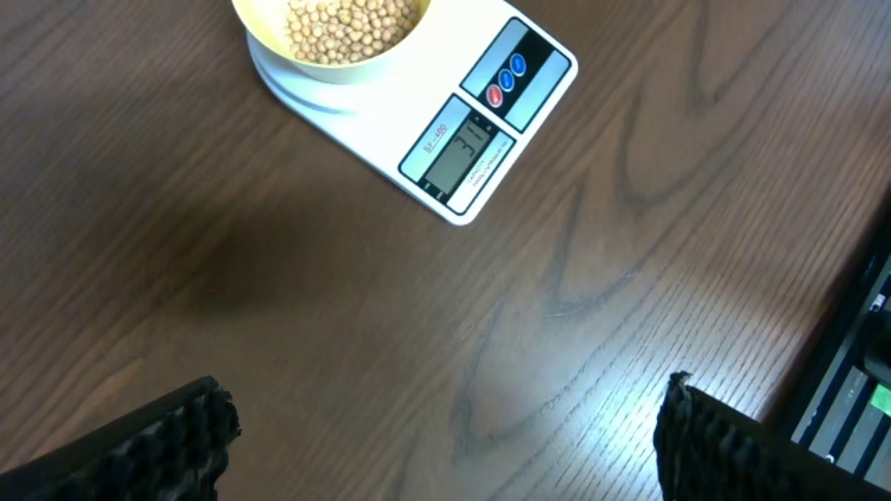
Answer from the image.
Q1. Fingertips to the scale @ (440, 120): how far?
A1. 248 millimeters

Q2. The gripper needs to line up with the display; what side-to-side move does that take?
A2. right by 15 millimeters

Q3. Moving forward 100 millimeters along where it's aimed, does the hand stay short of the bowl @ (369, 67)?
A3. yep

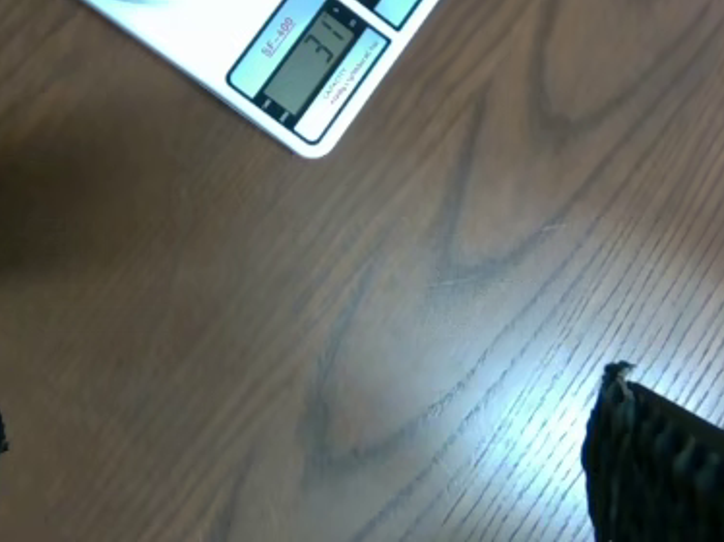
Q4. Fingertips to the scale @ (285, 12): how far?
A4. 248 millimeters

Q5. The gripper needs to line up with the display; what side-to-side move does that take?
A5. right by 9 millimeters

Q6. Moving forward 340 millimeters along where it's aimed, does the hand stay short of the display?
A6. nope

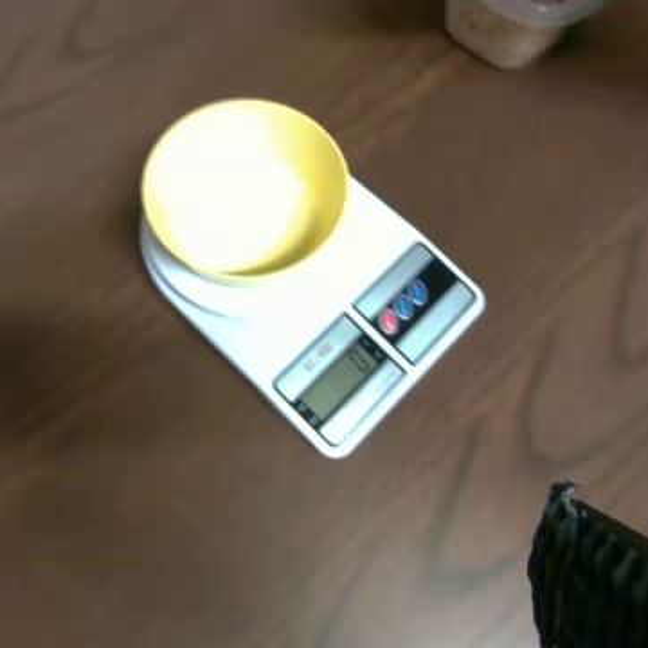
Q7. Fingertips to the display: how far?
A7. 276 millimeters

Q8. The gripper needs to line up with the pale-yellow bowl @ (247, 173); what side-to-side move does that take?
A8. left by 10 millimeters

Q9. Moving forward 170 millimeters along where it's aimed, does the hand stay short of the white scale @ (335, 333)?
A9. yep

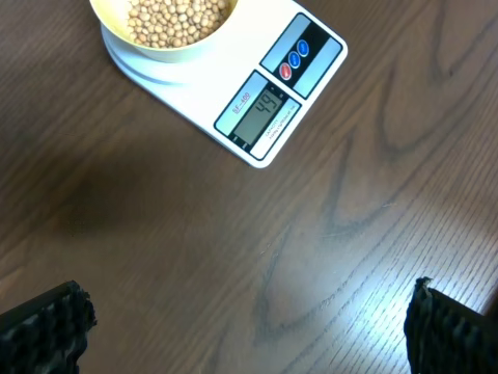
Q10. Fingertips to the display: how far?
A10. 242 millimeters

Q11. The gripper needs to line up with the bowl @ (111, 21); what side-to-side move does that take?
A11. left by 109 millimeters

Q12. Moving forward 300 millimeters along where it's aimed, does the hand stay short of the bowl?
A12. nope

